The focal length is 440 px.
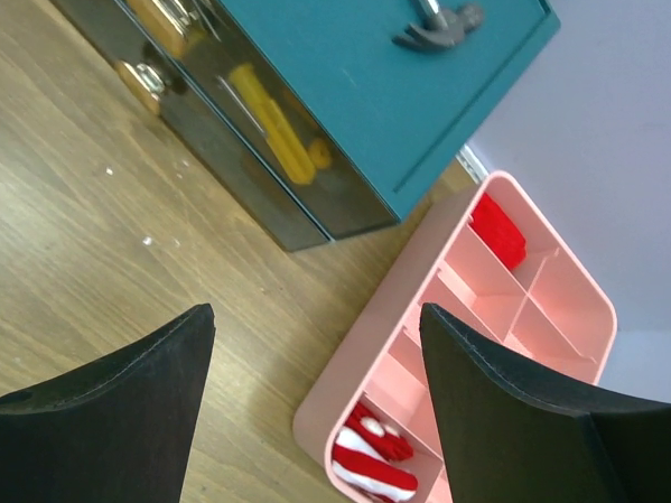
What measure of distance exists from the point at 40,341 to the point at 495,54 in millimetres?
363

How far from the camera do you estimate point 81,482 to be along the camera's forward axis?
2.81 inches

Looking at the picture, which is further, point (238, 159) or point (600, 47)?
point (600, 47)

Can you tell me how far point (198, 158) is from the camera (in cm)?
35.2

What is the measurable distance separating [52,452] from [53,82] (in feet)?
1.081

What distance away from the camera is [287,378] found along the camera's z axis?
37.1 cm

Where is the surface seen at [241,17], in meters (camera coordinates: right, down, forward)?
(-0.046, -0.113, 0.212)

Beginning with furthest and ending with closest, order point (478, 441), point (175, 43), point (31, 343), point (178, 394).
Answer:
point (31, 343)
point (175, 43)
point (178, 394)
point (478, 441)

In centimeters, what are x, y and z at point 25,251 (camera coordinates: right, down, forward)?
(-20.9, 0.0, 29.2)

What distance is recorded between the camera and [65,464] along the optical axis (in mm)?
67

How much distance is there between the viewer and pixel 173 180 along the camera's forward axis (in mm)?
343

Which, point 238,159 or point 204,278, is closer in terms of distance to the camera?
point 238,159

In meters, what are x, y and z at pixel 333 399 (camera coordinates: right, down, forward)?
(-0.002, 0.111, 0.328)

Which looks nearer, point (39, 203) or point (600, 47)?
point (39, 203)

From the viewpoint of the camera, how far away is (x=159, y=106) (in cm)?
30.1

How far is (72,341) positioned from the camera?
0.982 feet

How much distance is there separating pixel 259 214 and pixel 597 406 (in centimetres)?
31.3

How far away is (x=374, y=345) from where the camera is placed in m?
0.336

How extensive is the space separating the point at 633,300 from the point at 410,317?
0.325 meters

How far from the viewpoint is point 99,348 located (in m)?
0.307

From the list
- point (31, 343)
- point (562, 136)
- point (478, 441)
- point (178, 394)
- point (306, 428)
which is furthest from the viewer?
point (562, 136)

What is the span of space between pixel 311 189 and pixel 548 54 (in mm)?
263

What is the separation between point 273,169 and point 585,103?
0.984 ft
